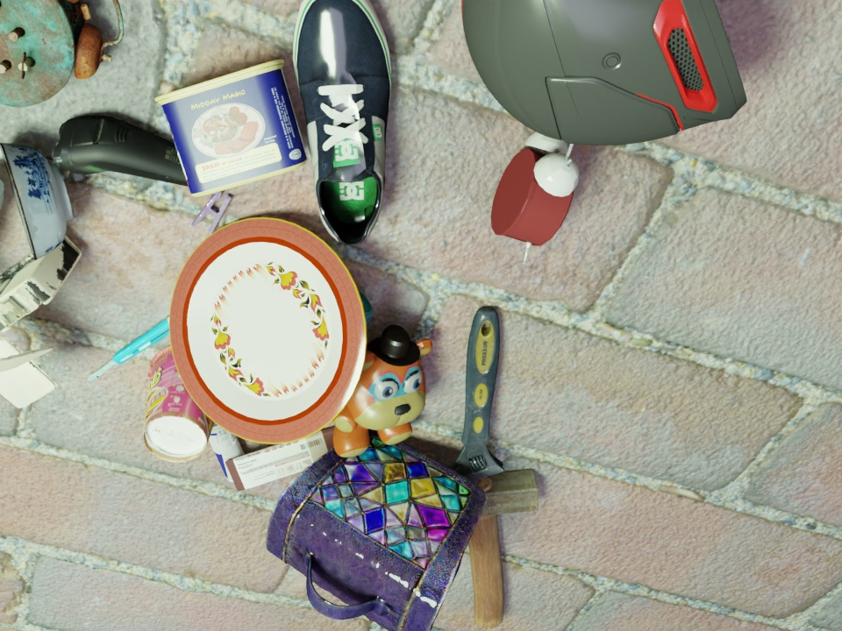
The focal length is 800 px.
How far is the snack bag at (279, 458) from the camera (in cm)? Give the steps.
Edge pixels: (230, 476), (331, 443)
Actual size across the view: about 13.2 cm
Apparent size = sqrt((331 - 230)^2 + (476 - 443)^2) = 106 px
Distance = focal length * actual size / apparent size = 800 * 13.2 / 106 = 99.6 cm
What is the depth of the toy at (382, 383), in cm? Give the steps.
Edge pixels: (402, 327), (344, 457)
Actual size across the view: about 15.8 cm
Apparent size = sqrt((402 - 344)^2 + (457 - 327)^2) = 142 px
Distance = focal length * actual size / apparent size = 800 * 15.8 / 142 = 89.0 cm
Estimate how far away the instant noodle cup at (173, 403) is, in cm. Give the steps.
Edge pixels: (170, 347), (161, 458)
Actual size across the view: about 12.6 cm
Apparent size = sqrt((170 - 161)^2 + (458 - 347)^2) = 111 px
Distance = focal length * actual size / apparent size = 800 * 12.6 / 111 = 90.8 cm
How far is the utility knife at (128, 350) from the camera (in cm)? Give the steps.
Edge pixels: (88, 381), (169, 325)
Actual size across the view: about 11.2 cm
Apparent size = sqrt((169 - 88)^2 + (381 - 325)^2) = 98 px
Distance = focal length * actual size / apparent size = 800 * 11.2 / 98 = 91.4 cm
